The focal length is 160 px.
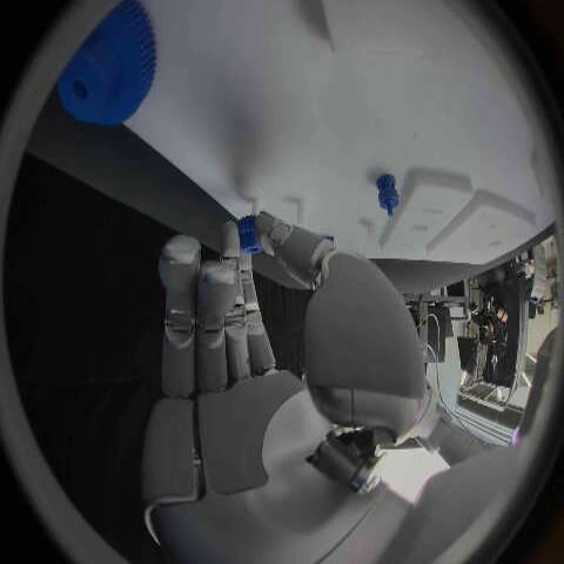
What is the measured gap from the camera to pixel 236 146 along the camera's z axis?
83 millimetres

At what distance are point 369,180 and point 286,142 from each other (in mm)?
61

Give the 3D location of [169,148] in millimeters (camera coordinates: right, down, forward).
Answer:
(-74, -73, 79)

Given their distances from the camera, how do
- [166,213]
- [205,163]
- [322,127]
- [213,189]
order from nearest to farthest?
[322,127]
[205,163]
[213,189]
[166,213]

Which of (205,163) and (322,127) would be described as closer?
(322,127)

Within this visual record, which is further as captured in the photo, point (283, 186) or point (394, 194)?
point (283, 186)

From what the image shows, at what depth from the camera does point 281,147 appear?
0.269 feet

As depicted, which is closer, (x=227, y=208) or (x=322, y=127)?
(x=322, y=127)

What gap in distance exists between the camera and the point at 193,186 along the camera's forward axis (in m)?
0.125

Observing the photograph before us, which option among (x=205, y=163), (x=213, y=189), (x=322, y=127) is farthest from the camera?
(x=213, y=189)

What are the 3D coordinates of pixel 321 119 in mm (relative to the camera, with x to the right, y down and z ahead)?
(22, -65, 61)

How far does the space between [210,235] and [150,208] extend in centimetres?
10.0

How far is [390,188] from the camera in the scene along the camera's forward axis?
0.268 feet

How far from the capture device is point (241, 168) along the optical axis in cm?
10.1

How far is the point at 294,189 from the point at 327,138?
0.049 m

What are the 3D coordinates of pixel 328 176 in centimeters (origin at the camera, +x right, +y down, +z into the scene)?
(3.6, -5.9, 9.9)

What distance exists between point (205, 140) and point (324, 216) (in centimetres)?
11.7

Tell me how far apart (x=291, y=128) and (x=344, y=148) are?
3.2 cm

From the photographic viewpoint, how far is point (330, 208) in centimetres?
13.3

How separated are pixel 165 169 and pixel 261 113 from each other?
0.095 metres

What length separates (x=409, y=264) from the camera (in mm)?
226

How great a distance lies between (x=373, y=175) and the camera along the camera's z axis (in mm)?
87

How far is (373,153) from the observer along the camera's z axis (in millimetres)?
72
